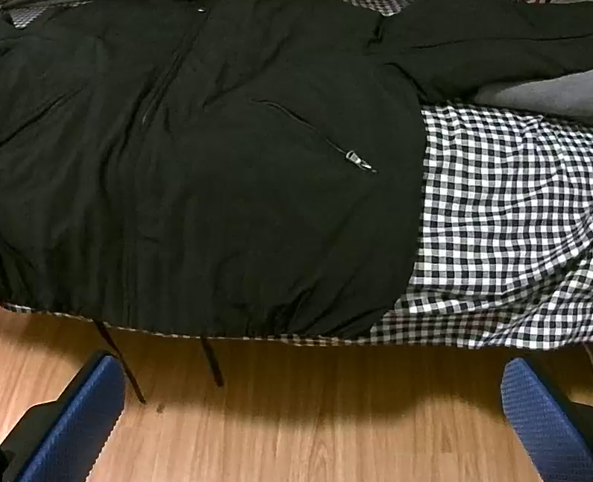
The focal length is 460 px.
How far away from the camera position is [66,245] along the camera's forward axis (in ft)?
1.451

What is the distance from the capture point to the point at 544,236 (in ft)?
1.479

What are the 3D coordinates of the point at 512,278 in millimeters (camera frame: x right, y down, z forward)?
(226, 40, 449)

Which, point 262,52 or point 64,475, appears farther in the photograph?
point 262,52

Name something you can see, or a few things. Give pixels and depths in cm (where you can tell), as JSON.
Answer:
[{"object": "checked bed sheet", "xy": [577, 227]}, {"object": "large black zip jacket", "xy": [182, 168], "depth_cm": 43.8}]

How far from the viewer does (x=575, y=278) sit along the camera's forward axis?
1.482 ft

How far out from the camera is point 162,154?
44.5 centimetres

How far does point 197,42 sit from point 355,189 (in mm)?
305

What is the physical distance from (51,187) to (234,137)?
0.649ft

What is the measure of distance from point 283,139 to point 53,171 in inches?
9.65

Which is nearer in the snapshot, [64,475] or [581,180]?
[64,475]

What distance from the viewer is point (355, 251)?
0.439 meters

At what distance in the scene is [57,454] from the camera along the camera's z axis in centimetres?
7.9

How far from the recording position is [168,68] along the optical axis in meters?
0.516

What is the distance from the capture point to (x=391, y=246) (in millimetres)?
441

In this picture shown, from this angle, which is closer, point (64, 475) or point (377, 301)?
point (64, 475)

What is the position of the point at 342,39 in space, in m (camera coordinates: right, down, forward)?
(0.059, -0.270, 0.578)

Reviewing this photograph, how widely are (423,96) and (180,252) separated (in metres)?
0.327
